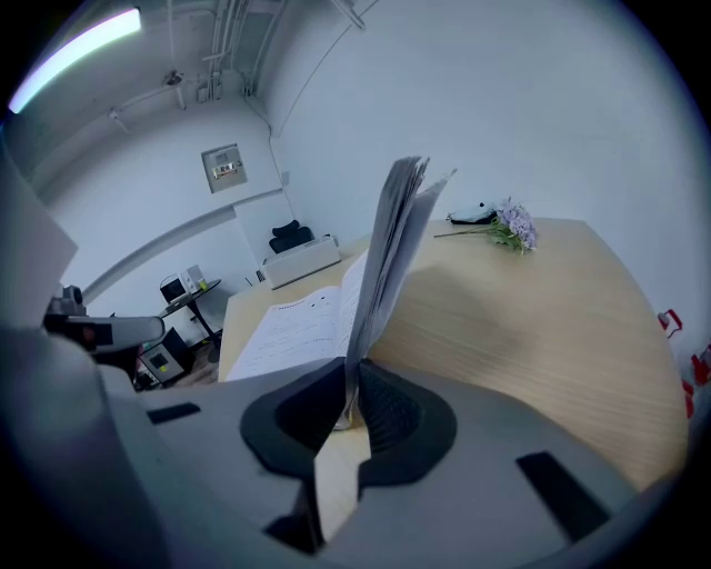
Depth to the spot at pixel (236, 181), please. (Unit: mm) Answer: 1613 mm.
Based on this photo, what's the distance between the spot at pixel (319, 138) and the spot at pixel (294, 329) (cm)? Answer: 152.5 cm.
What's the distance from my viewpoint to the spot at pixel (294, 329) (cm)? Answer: 25.5 cm.
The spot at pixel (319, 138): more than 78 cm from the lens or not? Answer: Yes.
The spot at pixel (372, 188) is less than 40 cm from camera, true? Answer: No.
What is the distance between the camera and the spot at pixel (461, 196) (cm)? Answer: 65.4 cm.
